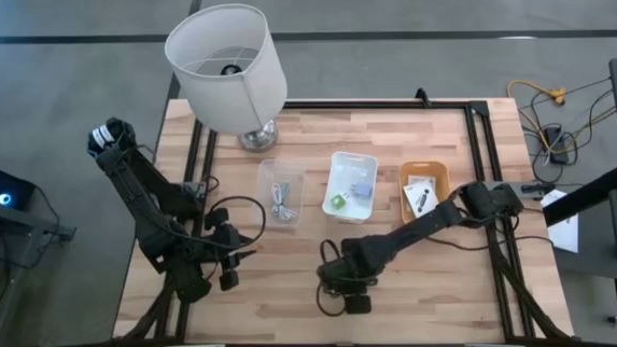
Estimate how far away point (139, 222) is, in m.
0.649
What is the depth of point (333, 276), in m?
0.727
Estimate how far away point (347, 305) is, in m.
0.817
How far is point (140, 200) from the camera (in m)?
0.657
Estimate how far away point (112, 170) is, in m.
0.655
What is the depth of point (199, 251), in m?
0.725
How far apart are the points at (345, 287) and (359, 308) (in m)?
0.070
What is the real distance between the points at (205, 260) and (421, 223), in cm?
46.4
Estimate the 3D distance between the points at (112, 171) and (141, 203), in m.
0.081
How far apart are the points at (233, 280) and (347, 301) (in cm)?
27.5
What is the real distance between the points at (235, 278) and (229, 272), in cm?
1.8
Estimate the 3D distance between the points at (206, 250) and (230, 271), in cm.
7.0
